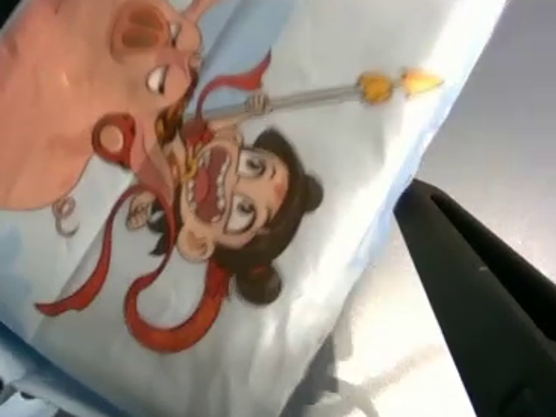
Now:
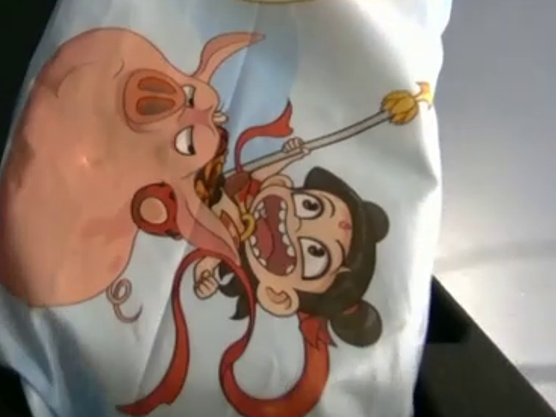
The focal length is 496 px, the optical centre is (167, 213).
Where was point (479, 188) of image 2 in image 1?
out of view
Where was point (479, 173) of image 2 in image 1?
out of view
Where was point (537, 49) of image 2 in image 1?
out of view
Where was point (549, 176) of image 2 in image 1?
out of view
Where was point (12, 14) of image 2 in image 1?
out of view
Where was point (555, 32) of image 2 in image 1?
out of view
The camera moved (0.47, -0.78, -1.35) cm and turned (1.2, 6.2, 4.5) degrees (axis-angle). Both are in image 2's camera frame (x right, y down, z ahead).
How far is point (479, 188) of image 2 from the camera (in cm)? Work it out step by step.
Match in image 1: out of view, so can't triangulate
Depth by eye ≈ 19.7 cm
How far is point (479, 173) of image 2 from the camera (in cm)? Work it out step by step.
Match in image 1: out of view, so can't triangulate
Depth by eye ≈ 19.9 cm
